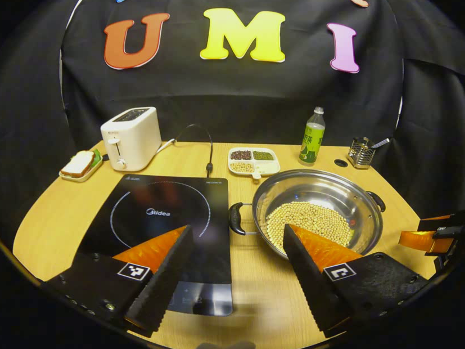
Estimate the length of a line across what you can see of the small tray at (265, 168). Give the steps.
Real size ≈ 15.2 cm
Edge pixels: (228, 162), (279, 164)
Apparent size = √((279 - 228)² + (164 - 162)²) = 51 px
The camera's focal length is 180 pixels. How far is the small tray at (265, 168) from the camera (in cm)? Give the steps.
Depth = focal length · real size / apparent size = 180 · 15.2 / 51 = 53.6 cm
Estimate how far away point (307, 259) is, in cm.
8.7
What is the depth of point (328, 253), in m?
0.090
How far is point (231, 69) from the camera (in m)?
0.604
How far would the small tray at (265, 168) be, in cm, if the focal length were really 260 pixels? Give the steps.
Depth = focal length · real size / apparent size = 260 · 15.2 / 51 = 77.5 cm
